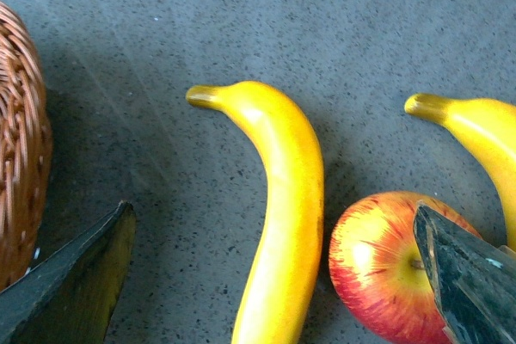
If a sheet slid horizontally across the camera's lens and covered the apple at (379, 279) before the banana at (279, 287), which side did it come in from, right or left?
right
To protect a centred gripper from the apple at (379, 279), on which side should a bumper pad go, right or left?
right
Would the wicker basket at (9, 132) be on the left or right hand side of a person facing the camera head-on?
right
